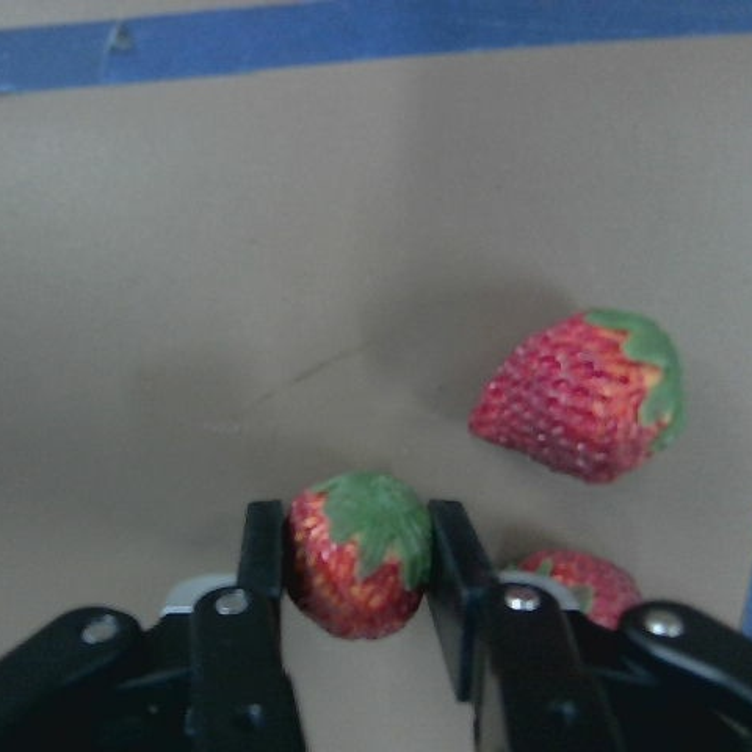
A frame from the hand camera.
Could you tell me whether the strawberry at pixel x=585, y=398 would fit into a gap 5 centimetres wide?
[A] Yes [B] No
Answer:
A
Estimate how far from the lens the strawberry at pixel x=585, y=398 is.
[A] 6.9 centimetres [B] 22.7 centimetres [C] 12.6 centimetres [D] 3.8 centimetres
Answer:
C
